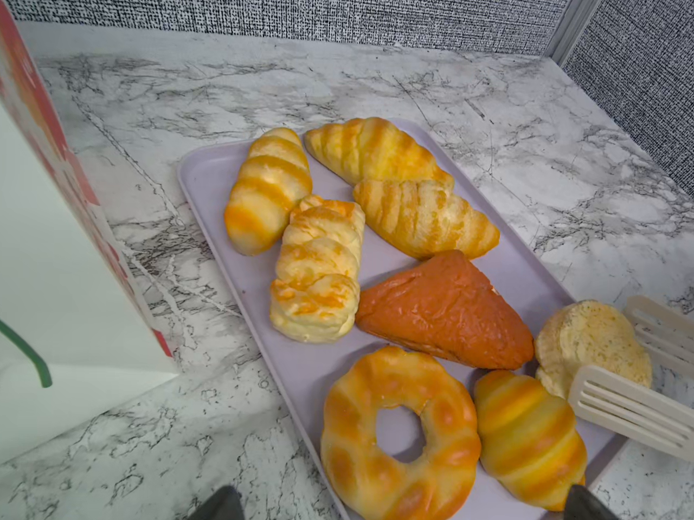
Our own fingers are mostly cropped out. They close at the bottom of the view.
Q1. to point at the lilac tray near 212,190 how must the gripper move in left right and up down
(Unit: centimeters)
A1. 15.6 centimeters to the left / 2.6 centimeters up.

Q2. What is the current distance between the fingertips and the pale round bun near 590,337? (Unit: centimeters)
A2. ~22.9 centimeters.

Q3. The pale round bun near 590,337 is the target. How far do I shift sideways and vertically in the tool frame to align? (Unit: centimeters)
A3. 14.5 centimeters to the right / 5.8 centimeters down.

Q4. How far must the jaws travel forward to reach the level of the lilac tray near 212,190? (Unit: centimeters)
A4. ~25.5 centimeters.

